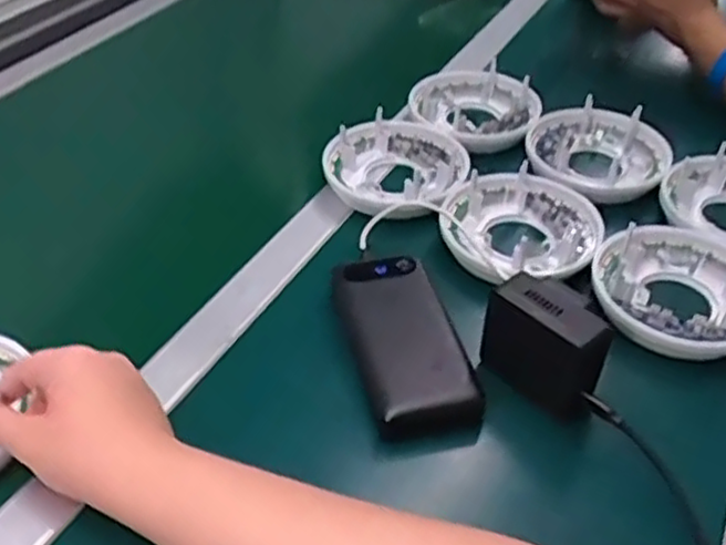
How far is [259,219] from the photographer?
1463 millimetres

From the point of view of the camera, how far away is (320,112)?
1.31 metres

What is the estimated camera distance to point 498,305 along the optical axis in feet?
1.65

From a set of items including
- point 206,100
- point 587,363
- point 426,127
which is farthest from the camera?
point 206,100

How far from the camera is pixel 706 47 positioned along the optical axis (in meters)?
0.77

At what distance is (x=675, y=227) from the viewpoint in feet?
2.03

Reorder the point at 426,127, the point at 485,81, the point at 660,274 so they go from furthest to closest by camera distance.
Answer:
the point at 485,81, the point at 426,127, the point at 660,274

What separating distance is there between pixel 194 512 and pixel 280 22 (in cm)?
100.9

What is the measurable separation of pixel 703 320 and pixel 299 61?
886 mm

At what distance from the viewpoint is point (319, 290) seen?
578mm

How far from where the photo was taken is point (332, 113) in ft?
4.26

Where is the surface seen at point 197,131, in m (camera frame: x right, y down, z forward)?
(-0.302, -0.257, 1.400)

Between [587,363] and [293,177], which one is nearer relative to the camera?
[587,363]

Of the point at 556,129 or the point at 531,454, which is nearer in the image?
the point at 531,454

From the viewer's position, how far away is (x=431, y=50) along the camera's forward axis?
1.12 meters

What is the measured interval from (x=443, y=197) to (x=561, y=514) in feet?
0.94

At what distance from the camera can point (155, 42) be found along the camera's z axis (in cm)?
133.9

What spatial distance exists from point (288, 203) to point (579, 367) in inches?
40.05

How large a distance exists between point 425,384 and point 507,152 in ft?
0.96

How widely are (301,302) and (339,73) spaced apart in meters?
0.75

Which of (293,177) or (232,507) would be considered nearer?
(232,507)

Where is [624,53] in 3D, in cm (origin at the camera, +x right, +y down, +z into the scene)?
(31.3, -26.1, 91.8)

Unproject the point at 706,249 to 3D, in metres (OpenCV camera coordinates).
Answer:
(0.273, -0.018, 0.610)
